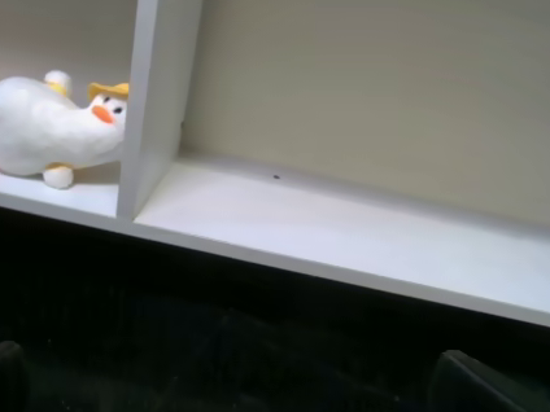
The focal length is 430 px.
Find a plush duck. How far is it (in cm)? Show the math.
Pixel: (43, 136)
Edges: (10, 173), (27, 77)
Span in the image = √((27 - 10)² + (173 - 77)²) = 97 px
Physical span ≈ 7.6 cm
Distance from the camera = focal length × physical span / span in the image = 430 × 7.6 / 97 = 33.7 cm
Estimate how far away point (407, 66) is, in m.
0.42
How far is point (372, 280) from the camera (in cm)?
31.8
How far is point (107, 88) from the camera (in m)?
0.34
